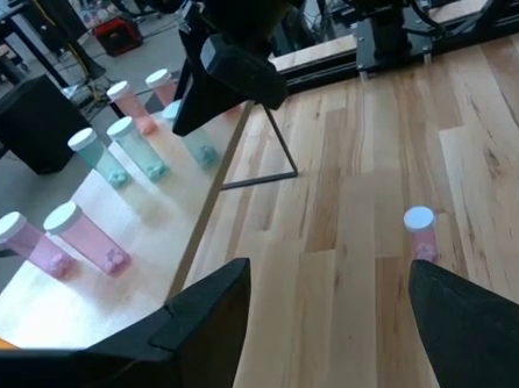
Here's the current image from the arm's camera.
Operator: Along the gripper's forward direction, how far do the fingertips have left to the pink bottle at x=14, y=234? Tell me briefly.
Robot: 17.5 centimeters along the approach axis.
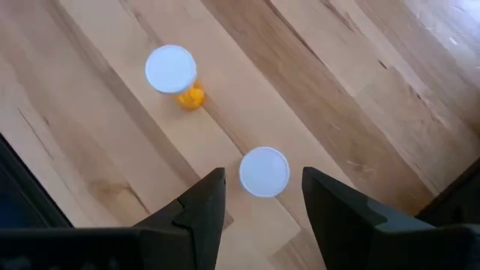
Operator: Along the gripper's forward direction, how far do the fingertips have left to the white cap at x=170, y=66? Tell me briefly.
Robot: 3.7 centimeters along the approach axis.
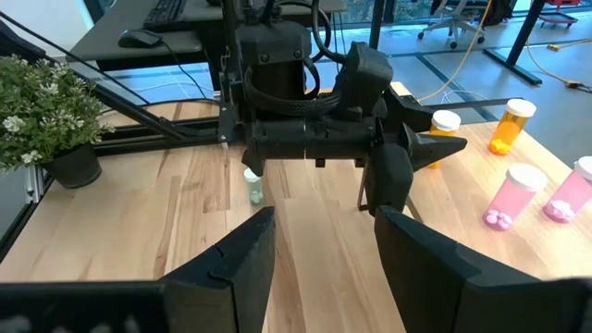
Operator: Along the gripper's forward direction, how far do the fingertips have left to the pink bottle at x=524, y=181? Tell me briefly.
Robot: 12.2 centimeters along the approach axis.
